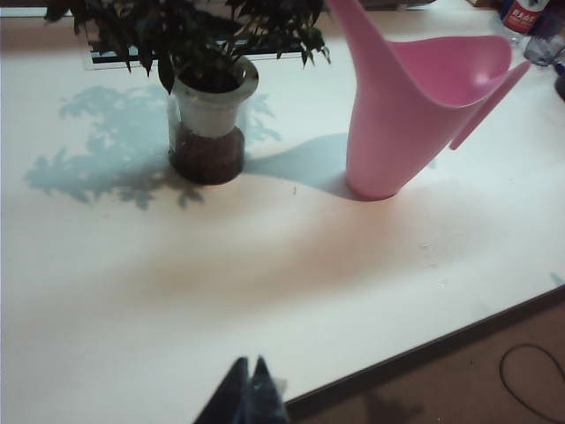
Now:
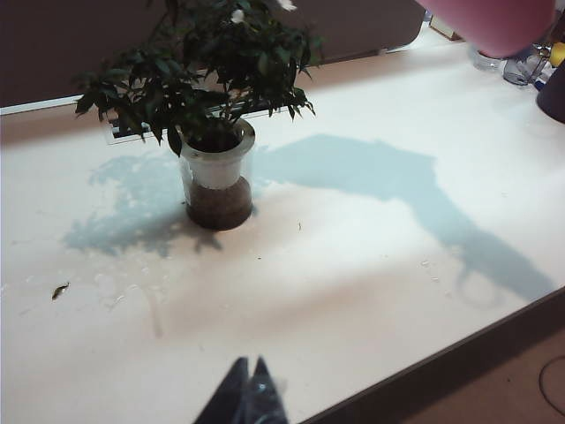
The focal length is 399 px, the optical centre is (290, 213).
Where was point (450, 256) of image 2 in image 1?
[452, 242]
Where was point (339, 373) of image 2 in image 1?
[324, 356]
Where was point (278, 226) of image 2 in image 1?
[272, 189]
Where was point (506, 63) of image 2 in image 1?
[529, 39]
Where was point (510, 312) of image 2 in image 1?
[507, 307]
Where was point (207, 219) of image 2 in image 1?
[193, 171]
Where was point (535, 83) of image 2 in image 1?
[556, 65]
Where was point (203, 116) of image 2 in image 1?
[203, 45]
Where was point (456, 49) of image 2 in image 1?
[478, 17]
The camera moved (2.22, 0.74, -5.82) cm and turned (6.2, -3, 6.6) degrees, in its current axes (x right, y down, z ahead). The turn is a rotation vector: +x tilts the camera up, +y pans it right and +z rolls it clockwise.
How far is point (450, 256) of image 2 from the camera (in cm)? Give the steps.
Same point in image 1: (452, 242)
Lens distortion: small
Corrected for the turn = (452, 242) rotated by (-6.2, 3, -6.6) degrees = (484, 266)
Parallax in x = 484 - 450 = 34 px
Pixels from centre = 484 - 290 = 194 px
Depth = (focal length * move right - pixels from centre * move ahead) / parallax = (399 * 2.22 - 194 * (-5.82)) / 34 = (885.78 - (-1129.08)) / 34 = 2014.86 / 34 = 59.3 cm
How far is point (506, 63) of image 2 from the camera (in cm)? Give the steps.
Same point in image 1: (529, 39)
Lens distortion: small
Corrected for the turn = (529, 39) rotated by (-6.2, 3, -6.6) degrees = (528, 57)
Parallax in x = 528 - 506 = 22 px
Pixels from centre = 528 - 290 = 238 px
Depth = (focal length * move right - pixels from centre * move ahead) / parallax = (399 * 2.22 - 238 * (-5.82)) / 22 = (885.78 - (-1385.16)) / 22 = 2270.94 / 22 = 103.2 cm
